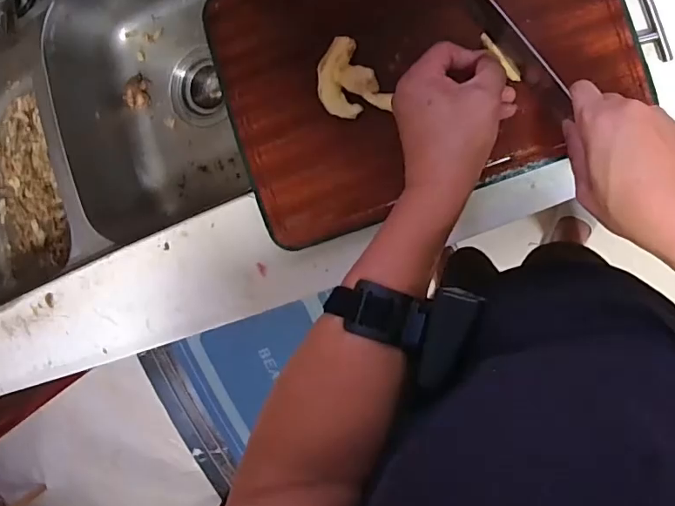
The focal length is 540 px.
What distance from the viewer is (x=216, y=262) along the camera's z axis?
21.13 inches

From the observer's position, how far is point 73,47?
1.983 feet

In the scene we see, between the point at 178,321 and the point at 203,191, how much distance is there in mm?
212

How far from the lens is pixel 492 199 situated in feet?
1.52

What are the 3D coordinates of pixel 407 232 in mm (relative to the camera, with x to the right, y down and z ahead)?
(47, -14, 358)

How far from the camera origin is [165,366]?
155.5 cm

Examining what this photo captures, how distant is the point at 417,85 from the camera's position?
1.222 feet

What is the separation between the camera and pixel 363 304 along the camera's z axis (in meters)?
0.35

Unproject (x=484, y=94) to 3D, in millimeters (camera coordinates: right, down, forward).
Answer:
(103, -114, 363)

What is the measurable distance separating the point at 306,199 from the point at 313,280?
8.1 centimetres

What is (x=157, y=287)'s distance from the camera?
561 millimetres

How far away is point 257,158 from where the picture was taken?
48.3cm

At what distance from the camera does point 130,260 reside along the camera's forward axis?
563 mm

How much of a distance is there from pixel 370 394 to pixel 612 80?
32.6 centimetres

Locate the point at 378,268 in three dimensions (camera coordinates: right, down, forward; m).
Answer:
(0.027, 0.010, 0.361)
